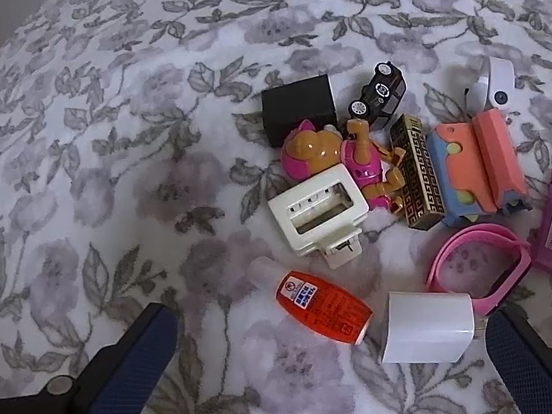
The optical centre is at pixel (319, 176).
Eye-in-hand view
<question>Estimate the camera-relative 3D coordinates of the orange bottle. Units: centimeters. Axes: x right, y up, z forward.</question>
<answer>(-0.3, -5.7, 19.0)</answer>
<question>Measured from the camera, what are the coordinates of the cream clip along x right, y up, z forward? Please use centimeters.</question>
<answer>(-0.5, -0.7, 21.7)</answer>
